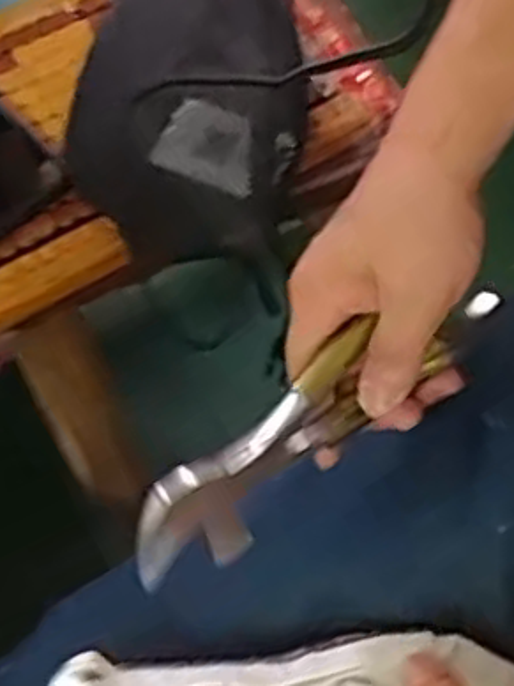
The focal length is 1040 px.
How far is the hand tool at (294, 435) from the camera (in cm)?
43.7
